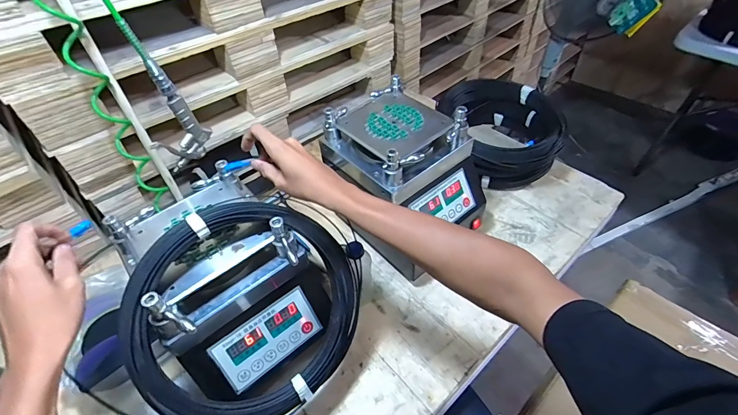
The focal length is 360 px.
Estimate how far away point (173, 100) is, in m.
0.551
